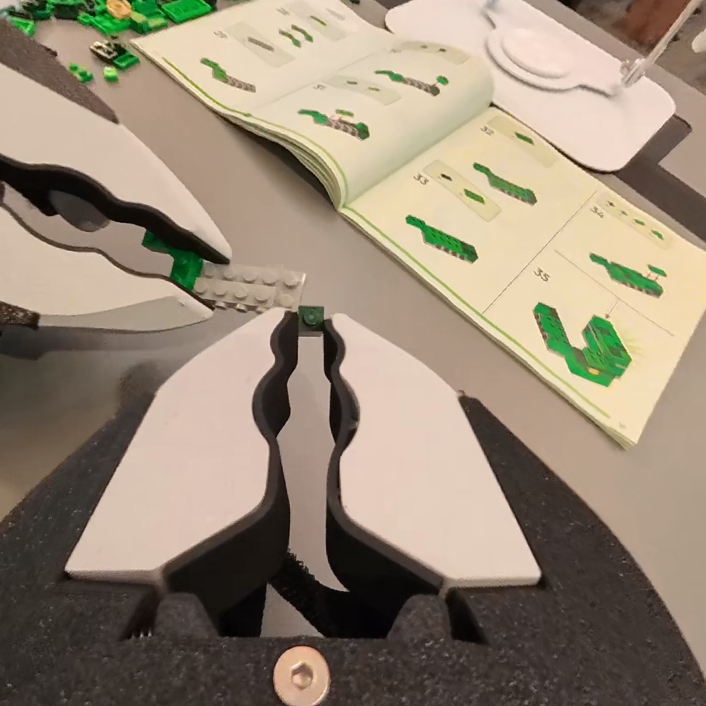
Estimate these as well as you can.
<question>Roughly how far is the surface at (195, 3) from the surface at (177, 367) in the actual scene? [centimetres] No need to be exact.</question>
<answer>30</answer>
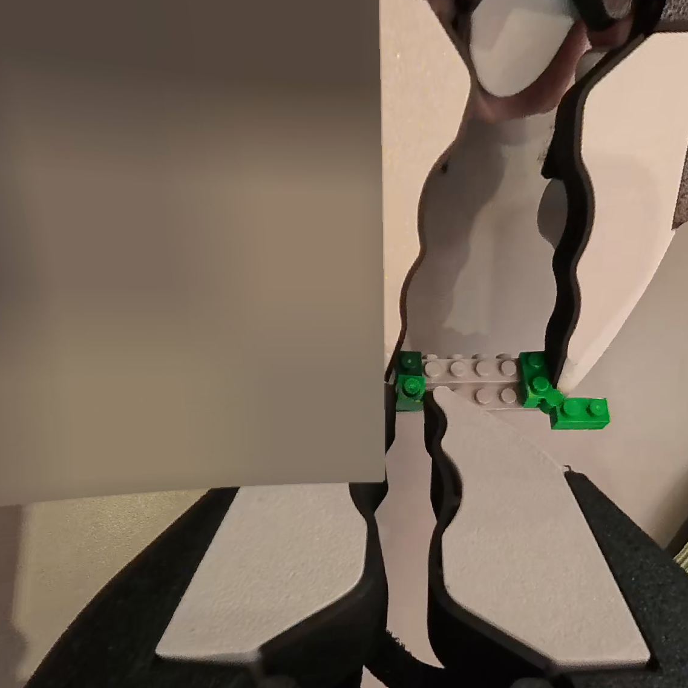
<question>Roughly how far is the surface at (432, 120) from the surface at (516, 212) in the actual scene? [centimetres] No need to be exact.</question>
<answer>11</answer>
